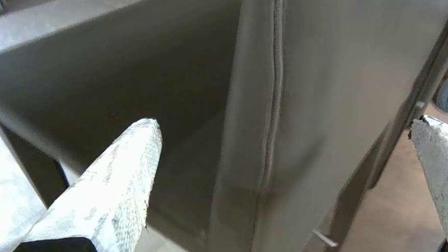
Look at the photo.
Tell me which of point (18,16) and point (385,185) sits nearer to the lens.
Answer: Point (385,185).
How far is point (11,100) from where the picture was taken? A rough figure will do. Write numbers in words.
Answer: Three hundred sixty-five millimetres.
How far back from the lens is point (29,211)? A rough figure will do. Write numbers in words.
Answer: Nine hundred twenty-one millimetres.
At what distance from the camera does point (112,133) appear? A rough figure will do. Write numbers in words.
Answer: Three hundred forty-four millimetres.
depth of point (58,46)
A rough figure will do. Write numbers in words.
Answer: Four hundred forty-two millimetres.
